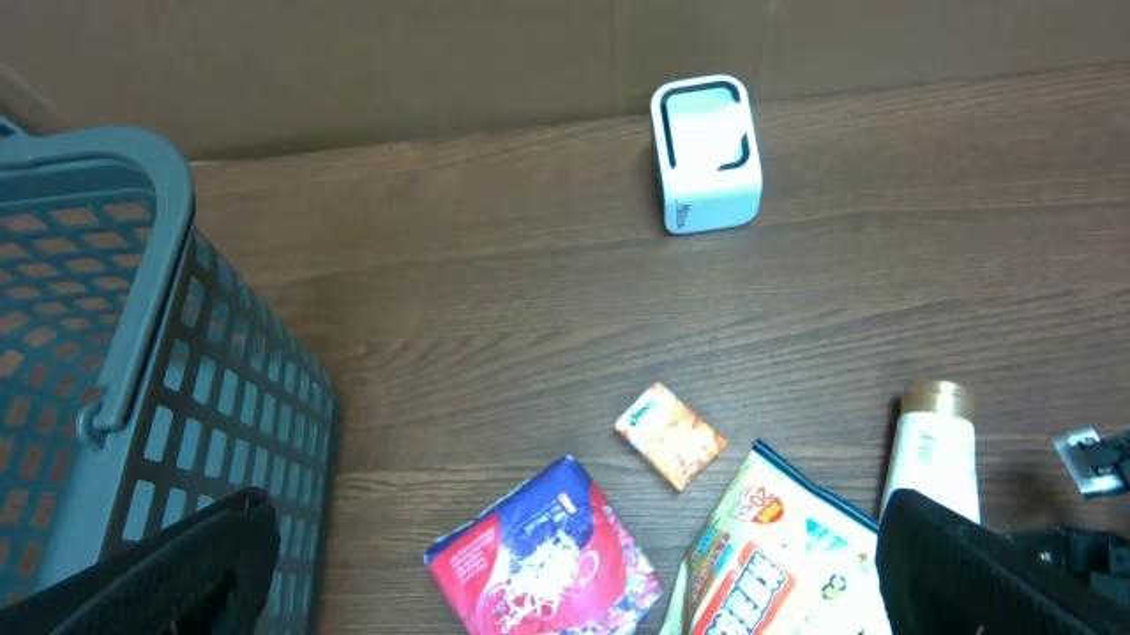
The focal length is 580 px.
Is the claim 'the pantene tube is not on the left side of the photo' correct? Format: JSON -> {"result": "yes"}
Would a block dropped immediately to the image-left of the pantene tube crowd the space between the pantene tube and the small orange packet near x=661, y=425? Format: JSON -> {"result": "yes"}
